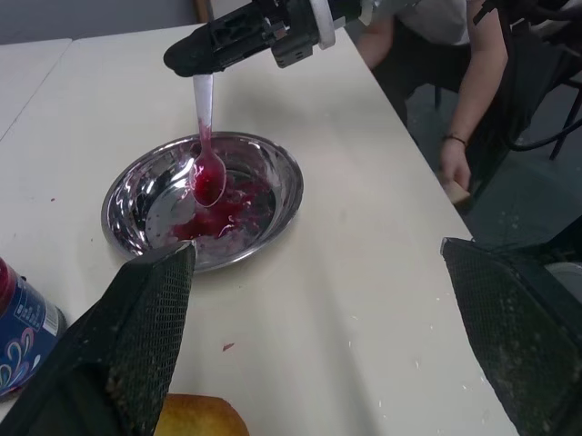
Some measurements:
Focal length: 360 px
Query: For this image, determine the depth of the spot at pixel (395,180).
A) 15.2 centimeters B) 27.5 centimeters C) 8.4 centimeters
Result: B)
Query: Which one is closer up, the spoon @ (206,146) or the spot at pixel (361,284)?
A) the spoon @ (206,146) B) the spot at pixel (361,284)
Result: B)
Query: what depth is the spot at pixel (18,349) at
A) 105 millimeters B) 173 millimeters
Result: B)
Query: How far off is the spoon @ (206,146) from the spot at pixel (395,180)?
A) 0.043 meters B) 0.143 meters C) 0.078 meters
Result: B)
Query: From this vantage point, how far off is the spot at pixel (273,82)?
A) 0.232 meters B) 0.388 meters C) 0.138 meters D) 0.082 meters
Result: B)
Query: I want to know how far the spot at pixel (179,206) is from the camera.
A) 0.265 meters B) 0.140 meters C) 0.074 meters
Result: A)
